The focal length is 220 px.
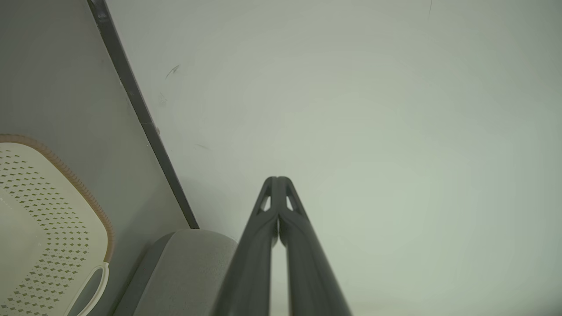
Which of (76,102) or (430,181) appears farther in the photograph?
(430,181)

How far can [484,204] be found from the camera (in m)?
0.867

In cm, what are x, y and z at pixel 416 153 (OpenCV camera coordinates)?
(48.8, 0.1, 76.3)

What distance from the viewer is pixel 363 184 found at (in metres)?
0.852

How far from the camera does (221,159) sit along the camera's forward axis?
82.2cm

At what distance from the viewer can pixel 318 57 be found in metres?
0.618

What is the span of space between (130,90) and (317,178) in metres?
0.720

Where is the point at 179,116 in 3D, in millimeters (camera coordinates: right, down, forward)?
(-346, -126, 730)

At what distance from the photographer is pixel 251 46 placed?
606mm

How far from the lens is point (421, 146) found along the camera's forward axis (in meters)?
0.746

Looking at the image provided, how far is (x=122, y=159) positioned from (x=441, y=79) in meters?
1.014

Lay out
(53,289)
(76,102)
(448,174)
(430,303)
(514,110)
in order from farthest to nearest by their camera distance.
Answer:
(430,303), (448,174), (514,110), (76,102), (53,289)

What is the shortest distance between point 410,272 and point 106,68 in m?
1.620

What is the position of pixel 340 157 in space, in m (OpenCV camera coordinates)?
(0.219, 0.015, 0.792)

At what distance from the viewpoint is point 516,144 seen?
715 millimetres

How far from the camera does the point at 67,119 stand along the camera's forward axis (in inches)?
19.57

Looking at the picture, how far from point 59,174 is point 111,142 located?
0.332m

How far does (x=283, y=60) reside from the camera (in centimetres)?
62.6

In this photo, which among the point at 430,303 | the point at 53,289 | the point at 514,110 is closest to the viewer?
the point at 53,289

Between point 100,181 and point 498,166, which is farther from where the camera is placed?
point 498,166

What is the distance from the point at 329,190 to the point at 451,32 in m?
0.634

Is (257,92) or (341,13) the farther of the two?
(257,92)

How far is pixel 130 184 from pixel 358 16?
2.834 feet
